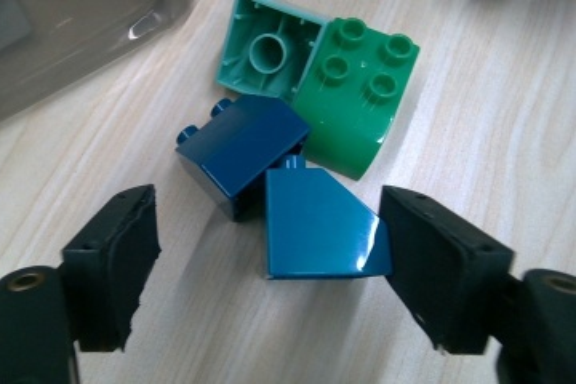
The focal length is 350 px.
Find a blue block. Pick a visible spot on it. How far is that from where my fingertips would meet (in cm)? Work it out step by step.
Where the fingertips would meet: pixel (266, 215), depth ≈ 11.4 cm
Blue block: pixel (327, 234), depth ≈ 9.2 cm
Forward = object depth − fingertip depth = 9.2 − 11.4 = -2.2 cm
Right of the fingertips ≈ 1.4 cm
Down from the fingertips ≈ 0.4 cm
Total distance = √(forward² + right² + down²) = √((-2.2)² + 1.4² + 0.4²) = 2.6 cm
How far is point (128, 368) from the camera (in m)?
0.113
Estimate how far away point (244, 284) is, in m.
0.119
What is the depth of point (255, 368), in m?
0.112
